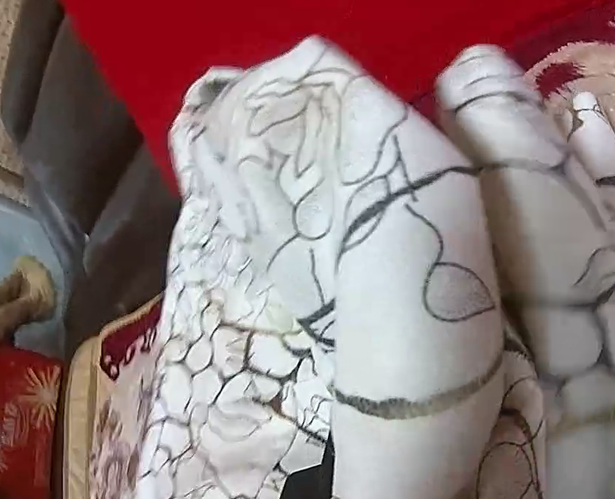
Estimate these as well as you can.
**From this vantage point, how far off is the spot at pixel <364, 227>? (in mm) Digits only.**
71

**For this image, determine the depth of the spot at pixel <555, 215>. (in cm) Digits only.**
7.7

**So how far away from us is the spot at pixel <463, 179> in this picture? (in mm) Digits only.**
66

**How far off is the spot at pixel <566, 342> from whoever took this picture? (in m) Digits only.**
0.076

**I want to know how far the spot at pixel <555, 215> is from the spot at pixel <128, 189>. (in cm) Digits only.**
59.2

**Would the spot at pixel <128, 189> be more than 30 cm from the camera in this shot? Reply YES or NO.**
YES

